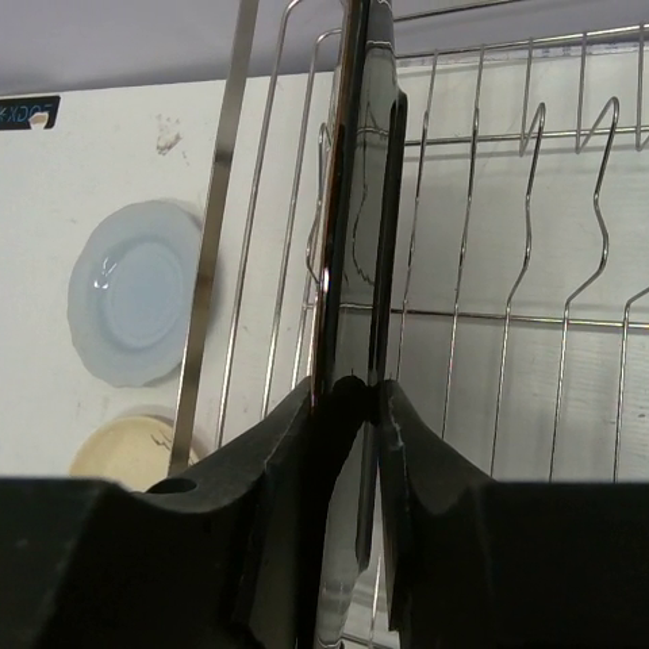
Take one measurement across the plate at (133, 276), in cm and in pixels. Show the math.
True size ≈ 14.8 cm
Edges: (117, 386), (142, 204)
Size in the image = √((142 - 117)² + (386 - 204)²) = 184 px
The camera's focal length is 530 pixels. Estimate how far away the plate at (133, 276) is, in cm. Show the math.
Distance = focal length × true size / size in the image = 530 × 14.8 / 184 = 42.6 cm
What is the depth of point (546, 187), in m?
0.321
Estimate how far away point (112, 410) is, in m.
0.432
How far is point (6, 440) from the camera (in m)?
0.477
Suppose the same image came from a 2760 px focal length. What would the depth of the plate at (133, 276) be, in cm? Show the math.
Distance = focal length × true size / size in the image = 2760 × 14.8 / 184 = 222.0 cm
